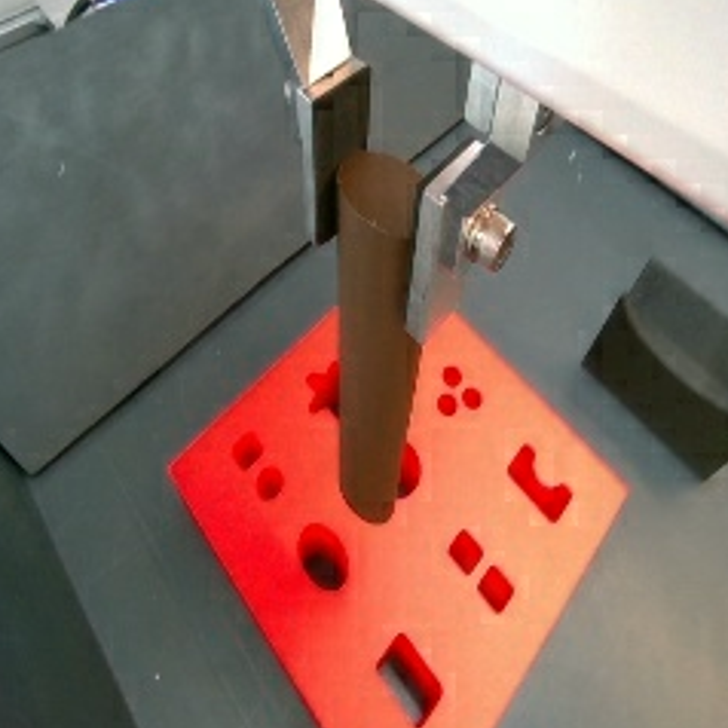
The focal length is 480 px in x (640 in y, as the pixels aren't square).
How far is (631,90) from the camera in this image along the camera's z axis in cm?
6.6

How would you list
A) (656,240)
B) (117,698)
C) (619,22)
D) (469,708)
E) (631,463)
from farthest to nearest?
(656,240), (631,463), (117,698), (469,708), (619,22)

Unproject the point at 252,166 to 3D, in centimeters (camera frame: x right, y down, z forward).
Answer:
(-10.4, -13.8, 44.1)

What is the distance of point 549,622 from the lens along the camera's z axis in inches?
11.86

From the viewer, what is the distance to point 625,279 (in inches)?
19.65

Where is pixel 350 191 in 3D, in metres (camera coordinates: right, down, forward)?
(-0.004, -0.038, 0.141)

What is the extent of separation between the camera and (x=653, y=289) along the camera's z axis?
465mm

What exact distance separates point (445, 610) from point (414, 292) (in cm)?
21.4

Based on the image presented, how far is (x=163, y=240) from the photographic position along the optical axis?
1.318 ft

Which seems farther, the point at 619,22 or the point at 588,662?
the point at 588,662

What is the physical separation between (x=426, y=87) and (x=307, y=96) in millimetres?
447

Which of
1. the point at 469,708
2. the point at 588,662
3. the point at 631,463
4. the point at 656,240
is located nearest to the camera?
the point at 469,708

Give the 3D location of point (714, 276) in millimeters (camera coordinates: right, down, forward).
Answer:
(366, -68, 507)

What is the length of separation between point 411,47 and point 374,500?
1.323ft

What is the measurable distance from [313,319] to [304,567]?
17.8 cm

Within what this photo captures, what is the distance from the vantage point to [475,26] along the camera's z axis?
77mm

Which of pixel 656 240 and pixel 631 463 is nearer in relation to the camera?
pixel 631 463

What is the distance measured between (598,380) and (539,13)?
418mm

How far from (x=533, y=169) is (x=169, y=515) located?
18.87 inches

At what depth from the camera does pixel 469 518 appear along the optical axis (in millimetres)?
326

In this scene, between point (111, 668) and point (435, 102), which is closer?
point (111, 668)

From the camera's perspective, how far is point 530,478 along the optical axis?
35.2 centimetres

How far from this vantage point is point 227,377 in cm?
41.7
